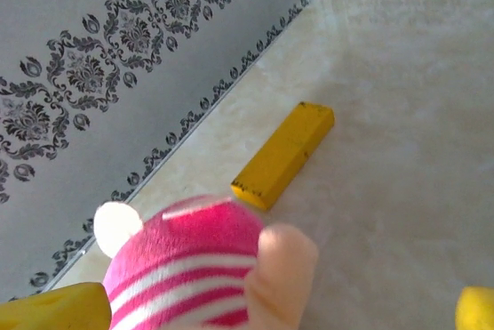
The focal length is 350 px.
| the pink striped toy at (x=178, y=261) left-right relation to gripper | Left |
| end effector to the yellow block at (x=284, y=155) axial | 6 in |
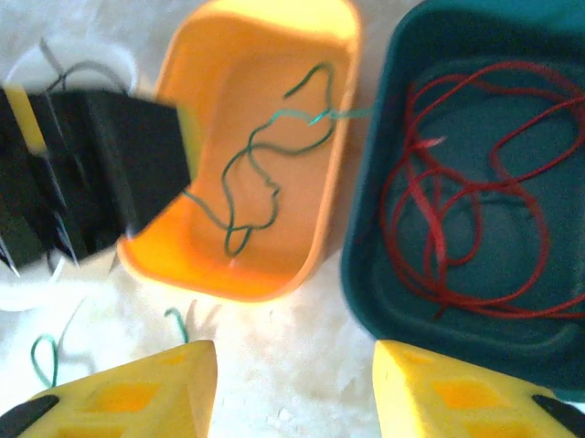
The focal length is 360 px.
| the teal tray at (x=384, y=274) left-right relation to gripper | Right |
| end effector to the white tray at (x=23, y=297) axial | 7 in |
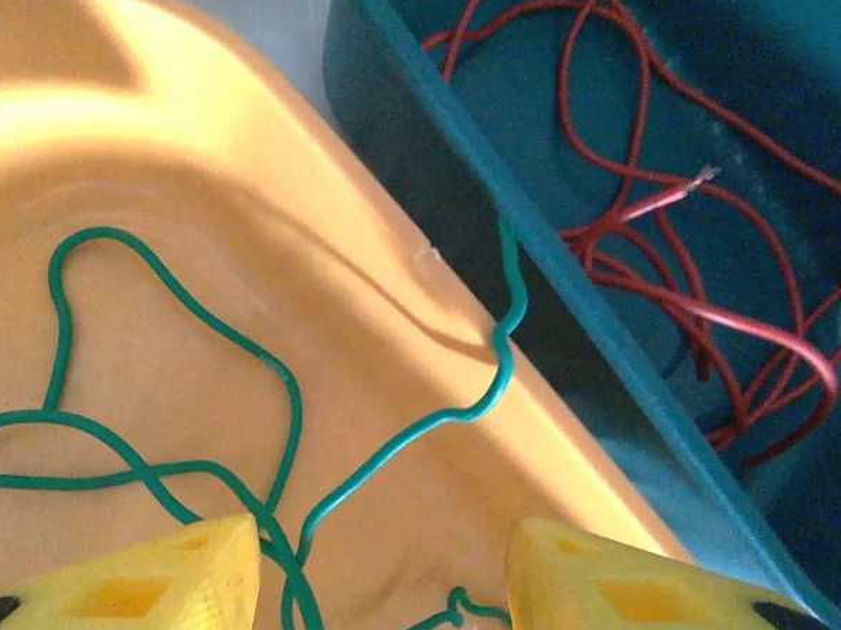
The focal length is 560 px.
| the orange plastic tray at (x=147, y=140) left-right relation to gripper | Left |
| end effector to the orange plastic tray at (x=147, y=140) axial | 3 in |
